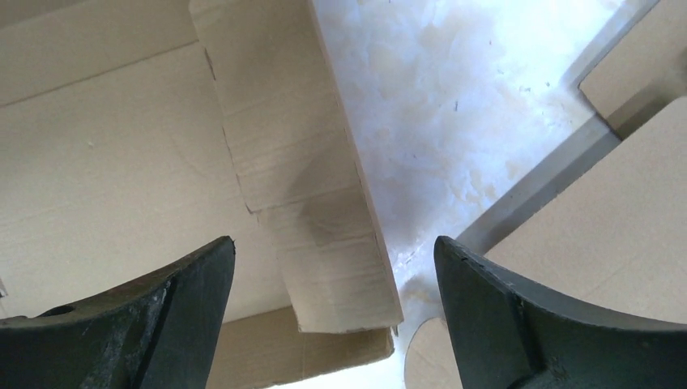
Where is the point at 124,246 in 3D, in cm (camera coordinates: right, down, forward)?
(-14.7, 3.3, 23.2)

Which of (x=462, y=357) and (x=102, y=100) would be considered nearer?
(x=462, y=357)

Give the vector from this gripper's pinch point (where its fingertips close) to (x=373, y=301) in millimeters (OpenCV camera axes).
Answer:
(18, 29, 18)

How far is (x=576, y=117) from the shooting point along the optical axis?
212 millimetres

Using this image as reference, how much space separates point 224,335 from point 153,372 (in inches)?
6.17

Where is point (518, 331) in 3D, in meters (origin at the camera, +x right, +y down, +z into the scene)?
(0.040, 0.031, 0.079)

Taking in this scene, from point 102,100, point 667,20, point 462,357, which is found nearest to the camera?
point 462,357

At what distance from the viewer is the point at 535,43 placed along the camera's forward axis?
20.7 cm

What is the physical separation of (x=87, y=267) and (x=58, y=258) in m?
0.021

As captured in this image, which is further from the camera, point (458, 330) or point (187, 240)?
point (187, 240)

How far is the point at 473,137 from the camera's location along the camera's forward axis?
0.707 feet

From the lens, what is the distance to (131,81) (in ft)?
0.717

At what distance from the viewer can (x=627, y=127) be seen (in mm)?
205

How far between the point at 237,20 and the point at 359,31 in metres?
0.080

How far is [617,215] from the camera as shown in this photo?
0.191 m

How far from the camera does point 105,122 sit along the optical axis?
222 mm

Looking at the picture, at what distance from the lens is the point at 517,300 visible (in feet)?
0.273

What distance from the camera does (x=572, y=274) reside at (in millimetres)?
197

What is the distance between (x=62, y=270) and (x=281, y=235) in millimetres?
176

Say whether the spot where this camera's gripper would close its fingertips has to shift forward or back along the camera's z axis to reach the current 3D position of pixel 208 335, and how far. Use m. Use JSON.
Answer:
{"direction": "back", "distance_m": 0.031}

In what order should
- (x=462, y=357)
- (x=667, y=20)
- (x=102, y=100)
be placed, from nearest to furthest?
(x=462, y=357) < (x=667, y=20) < (x=102, y=100)

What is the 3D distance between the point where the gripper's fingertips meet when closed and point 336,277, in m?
0.027

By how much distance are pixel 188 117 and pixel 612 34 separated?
0.859 ft

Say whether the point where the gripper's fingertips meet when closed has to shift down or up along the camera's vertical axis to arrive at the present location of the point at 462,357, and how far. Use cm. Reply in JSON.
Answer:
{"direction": "down", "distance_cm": 3.3}

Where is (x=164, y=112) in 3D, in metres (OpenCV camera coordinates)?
(-0.113, -0.054, 0.220)

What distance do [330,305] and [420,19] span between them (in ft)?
0.564
